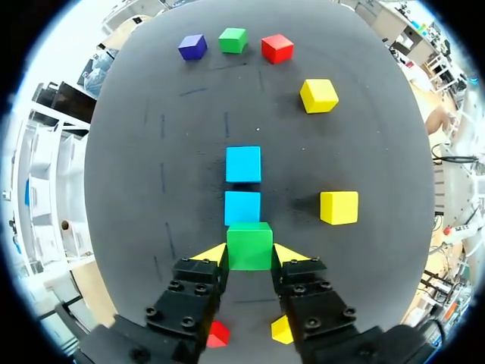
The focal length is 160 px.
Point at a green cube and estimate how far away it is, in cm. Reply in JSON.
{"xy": [249, 244], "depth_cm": 9.7}
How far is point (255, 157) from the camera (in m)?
0.13
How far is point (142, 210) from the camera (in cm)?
17.0
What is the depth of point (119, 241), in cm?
17.1
